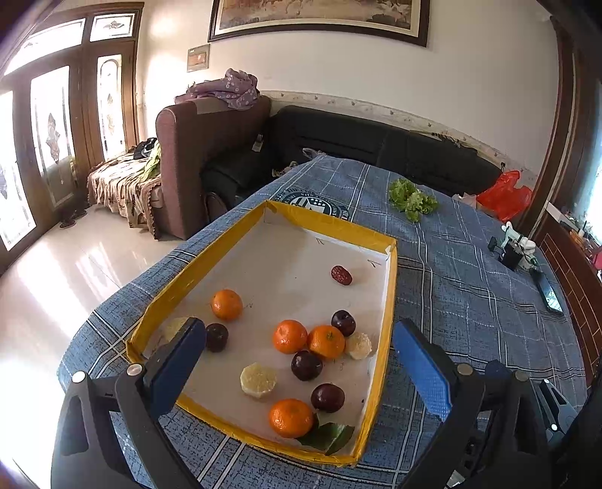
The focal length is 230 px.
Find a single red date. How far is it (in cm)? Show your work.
Location: (341, 275)
Opposite edges: (332, 267), (350, 283)
Span in the image = √((350 - 332)² + (283 - 267)²) = 24 px
Real span ≈ 3.3 cm
Depth = focal length · real span / span in the image = 230 · 3.3 / 24 = 31.6 cm
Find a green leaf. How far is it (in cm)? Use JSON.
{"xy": [331, 435], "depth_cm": 14.0}
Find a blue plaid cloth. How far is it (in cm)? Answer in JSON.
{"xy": [470, 301], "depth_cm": 30.0}
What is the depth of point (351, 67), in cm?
126.9
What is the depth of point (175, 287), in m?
0.225
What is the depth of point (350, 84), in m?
1.360
